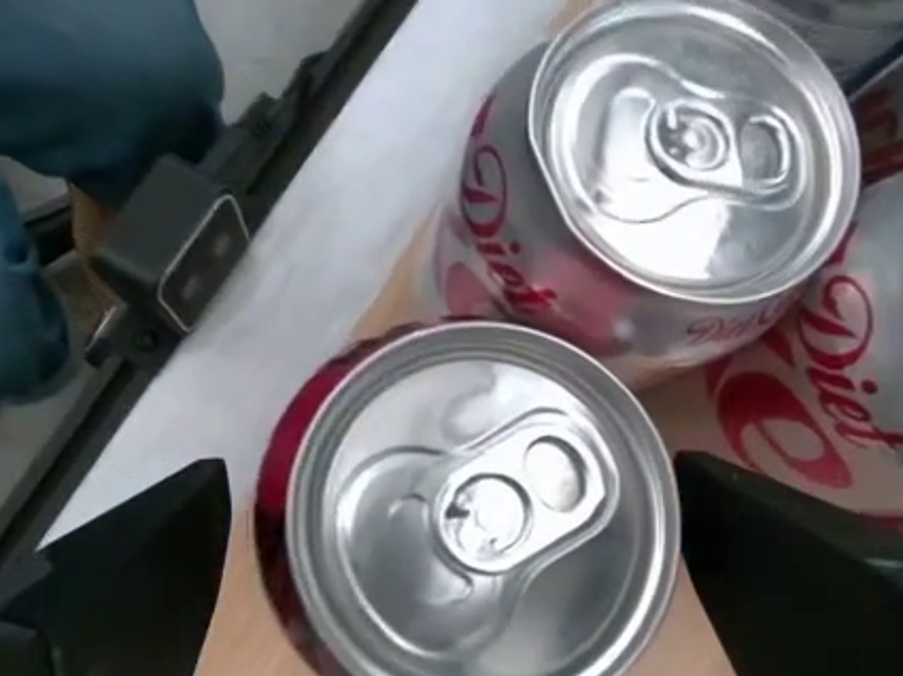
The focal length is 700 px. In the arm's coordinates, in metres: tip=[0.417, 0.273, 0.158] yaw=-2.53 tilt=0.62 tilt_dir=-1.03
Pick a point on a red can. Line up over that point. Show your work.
Red can: at (459, 521)
Going straight down, the gripper lands at: (448, 501)
Error right in the picture ≈ -0.002 m
Error up in the picture ≈ -0.005 m
Picture right, in the arm's axes = (cos(yaw), sin(yaw)) = (cos(-2.53), sin(-2.53)) = (-0.819, -0.574)
Picture up, in the arm's axes = (-sin(yaw), cos(yaw)) = (0.574, -0.819)
Move = error right * picture right + error up * picture up = -0.002 * (-0.819, -0.574) + (-0.005) * (0.574, -0.819) = (-0.001, 0.005) m
Goal = tip + move = (0.417, 0.273) + (-0.001, 0.005) = (0.416, 0.278) m
Distance to move = sqrt((-0.001)^2 + 0.005^2) = 0.005 m
Lined up already (within 0.02 m)? 0.005 < 0.02, so yes
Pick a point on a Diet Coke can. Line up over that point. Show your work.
Diet Coke can: at (661, 158)
Going straight down, the gripper lands at: (448, 501)
Error right in the picture ≈ 0.032 m
Error up in the picture ≈ 0.053 m
Picture right, in the arm's axes = (cos(yaw), sin(yaw)) = (cos(-2.53), sin(-2.53)) = (-0.819, -0.574)
Picture up, in the arm's axes = (-sin(yaw), cos(yaw)) = (0.574, -0.819)
Move = error right * picture right + error up * picture up = 0.032 * (-0.819, -0.574) + 0.053 * (0.574, -0.819) = (0.004, -0.062) m
Goal = tip + move = (0.417, 0.273) + (0.004, -0.062) = (0.421, 0.211) m
Distance to move = sqrt(0.004^2 + (-0.062)^2) = 0.062 m
Lined up already (within 0.02 m)? 0.062 >= 0.02, so no
